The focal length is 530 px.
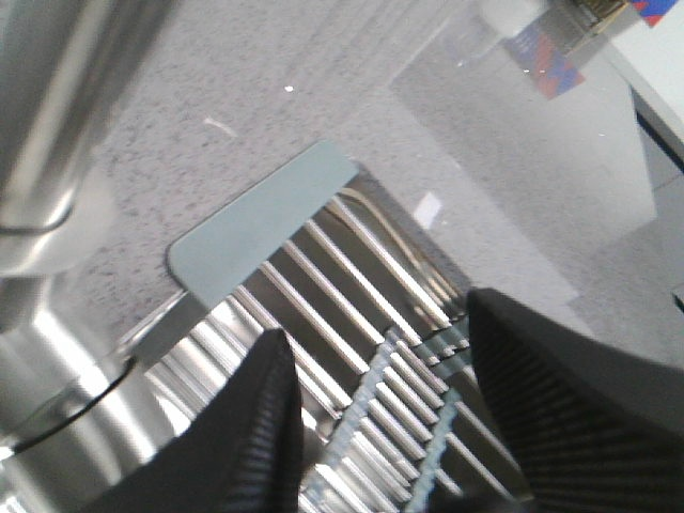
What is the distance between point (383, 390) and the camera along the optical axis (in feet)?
1.117

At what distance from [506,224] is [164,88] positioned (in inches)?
13.05

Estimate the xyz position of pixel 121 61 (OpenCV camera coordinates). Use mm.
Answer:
(-36, -29, 91)

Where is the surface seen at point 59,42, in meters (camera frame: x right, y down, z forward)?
(-0.047, -0.033, 0.093)

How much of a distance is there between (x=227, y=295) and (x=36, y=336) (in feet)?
0.414

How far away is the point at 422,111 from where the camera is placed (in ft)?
1.727

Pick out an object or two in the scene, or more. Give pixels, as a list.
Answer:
- rack [322,268]

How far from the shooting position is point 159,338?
22.8 cm

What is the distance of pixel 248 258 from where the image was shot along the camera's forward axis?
27.5cm

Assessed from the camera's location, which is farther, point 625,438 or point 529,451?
point 529,451

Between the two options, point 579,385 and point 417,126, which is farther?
point 417,126

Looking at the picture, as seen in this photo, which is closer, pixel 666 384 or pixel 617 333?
pixel 666 384

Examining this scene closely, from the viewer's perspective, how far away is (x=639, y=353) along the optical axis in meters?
0.564

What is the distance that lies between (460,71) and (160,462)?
64.6 cm

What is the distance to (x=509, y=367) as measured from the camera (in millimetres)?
98

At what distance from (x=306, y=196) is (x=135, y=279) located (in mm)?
131

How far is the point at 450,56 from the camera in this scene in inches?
26.01

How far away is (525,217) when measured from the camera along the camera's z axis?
538 millimetres
